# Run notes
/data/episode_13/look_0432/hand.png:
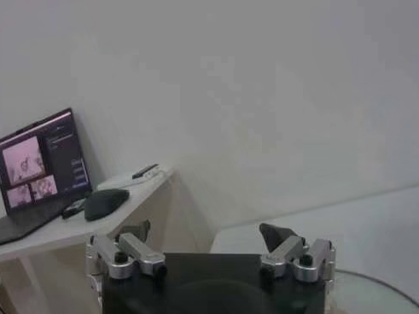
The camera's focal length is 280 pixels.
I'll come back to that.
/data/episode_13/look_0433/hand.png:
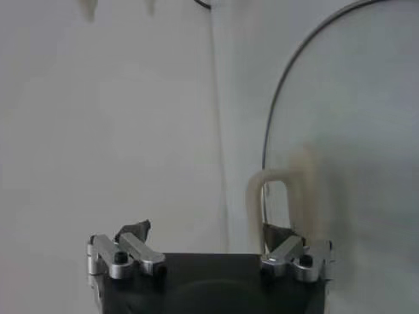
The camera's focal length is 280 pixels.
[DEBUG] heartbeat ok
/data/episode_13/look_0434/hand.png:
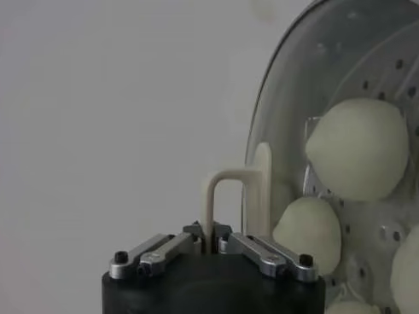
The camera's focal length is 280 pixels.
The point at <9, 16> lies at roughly 19.1 inches from the camera.
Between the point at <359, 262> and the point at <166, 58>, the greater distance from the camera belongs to the point at <166, 58>.
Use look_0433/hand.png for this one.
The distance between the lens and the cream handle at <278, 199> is 12.2 inches.
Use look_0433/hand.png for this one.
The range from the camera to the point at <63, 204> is 21.1 inches.
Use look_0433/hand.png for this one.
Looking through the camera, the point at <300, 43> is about 9.8 inches away.
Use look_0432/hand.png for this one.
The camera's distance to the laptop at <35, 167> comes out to 32.9 inches.
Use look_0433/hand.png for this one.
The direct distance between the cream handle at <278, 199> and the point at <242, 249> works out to 7.9 inches.
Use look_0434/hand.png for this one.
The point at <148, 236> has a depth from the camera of 19.9 inches.
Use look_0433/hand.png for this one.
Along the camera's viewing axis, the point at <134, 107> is 21.9 inches out.
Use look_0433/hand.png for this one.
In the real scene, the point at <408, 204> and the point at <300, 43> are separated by 6.1 inches, point to point.
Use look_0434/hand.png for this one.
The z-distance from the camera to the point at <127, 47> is 19.5 inches.
